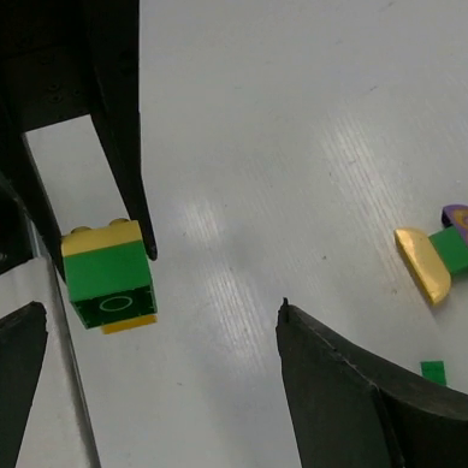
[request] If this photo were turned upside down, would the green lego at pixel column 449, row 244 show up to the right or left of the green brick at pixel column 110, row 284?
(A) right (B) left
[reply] B
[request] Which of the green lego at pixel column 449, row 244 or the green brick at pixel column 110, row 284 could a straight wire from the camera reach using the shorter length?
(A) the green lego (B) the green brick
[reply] B
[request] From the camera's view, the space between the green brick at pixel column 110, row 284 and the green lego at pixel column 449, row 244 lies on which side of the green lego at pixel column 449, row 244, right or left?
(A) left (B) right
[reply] A
